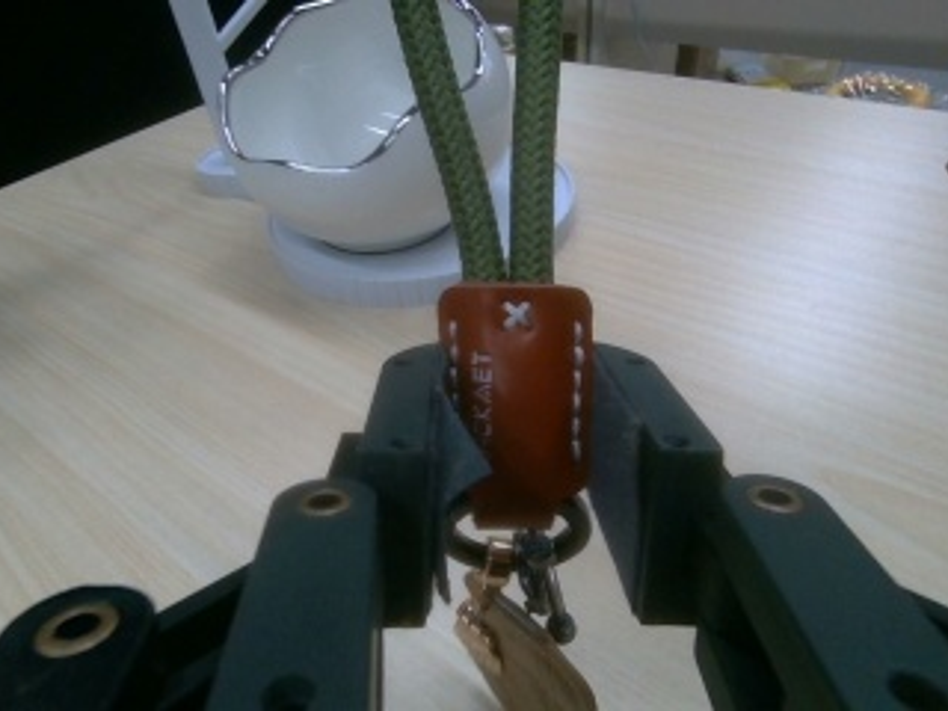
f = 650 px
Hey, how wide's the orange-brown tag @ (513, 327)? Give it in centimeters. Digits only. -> 1.8
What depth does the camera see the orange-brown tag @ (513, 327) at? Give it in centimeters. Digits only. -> 8.2
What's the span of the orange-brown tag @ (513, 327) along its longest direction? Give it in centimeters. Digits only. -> 3.3
